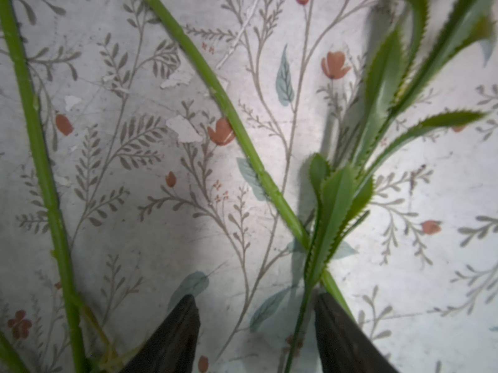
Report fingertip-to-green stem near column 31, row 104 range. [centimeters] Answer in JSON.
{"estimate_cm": 13.6}
